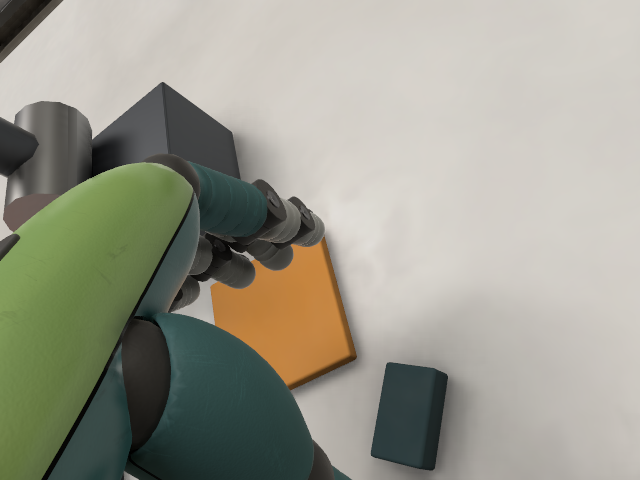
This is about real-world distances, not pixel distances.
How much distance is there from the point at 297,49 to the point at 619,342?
1.131 ft

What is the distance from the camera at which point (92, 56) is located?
73.0 centimetres

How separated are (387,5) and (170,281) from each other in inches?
15.50

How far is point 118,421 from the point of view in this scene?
8.5 cm

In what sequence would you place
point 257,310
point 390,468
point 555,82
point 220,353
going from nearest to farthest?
point 220,353, point 390,468, point 555,82, point 257,310

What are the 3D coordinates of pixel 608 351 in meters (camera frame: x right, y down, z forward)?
(0.135, 0.052, 0.271)

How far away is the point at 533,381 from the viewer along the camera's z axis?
0.286 metres

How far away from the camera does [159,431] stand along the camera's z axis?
3.67 inches

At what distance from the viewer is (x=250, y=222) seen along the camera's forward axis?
0.560 ft

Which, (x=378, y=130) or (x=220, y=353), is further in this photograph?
(x=378, y=130)

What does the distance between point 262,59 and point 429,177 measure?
0.228m

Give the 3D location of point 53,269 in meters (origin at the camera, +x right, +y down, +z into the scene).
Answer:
(-0.043, 0.005, 0.093)

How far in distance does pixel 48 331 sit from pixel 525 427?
0.830 ft

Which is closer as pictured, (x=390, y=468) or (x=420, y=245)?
(x=390, y=468)

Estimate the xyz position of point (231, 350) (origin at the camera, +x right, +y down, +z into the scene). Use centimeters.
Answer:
(-1.6, 2.0, 10.4)

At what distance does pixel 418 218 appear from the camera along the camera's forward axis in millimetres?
359

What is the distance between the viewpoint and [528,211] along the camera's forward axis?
320 millimetres

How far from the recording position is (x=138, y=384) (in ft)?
0.301

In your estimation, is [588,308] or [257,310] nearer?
[588,308]

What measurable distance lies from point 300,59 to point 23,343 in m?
0.438

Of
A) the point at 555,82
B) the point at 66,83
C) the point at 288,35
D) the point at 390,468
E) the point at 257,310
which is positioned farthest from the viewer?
the point at 66,83

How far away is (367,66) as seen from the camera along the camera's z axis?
1.429 ft

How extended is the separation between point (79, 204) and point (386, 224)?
275mm
